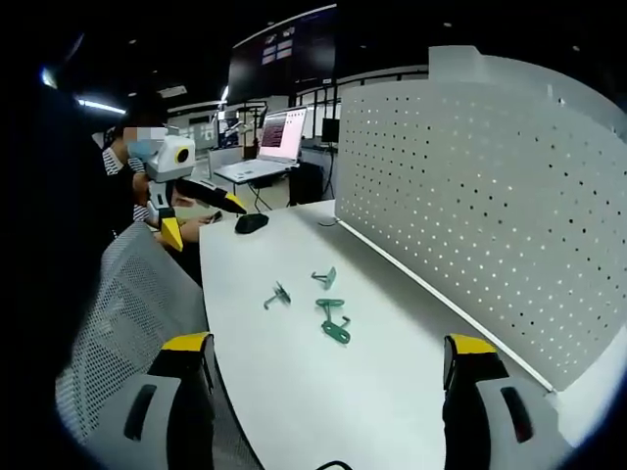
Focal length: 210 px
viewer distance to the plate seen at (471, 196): 0.246 m
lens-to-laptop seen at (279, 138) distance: 0.804 m
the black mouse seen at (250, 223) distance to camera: 0.522 m
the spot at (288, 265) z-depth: 0.411 m
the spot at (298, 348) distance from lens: 0.252 m
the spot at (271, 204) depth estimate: 2.887 m
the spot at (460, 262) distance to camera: 0.286 m
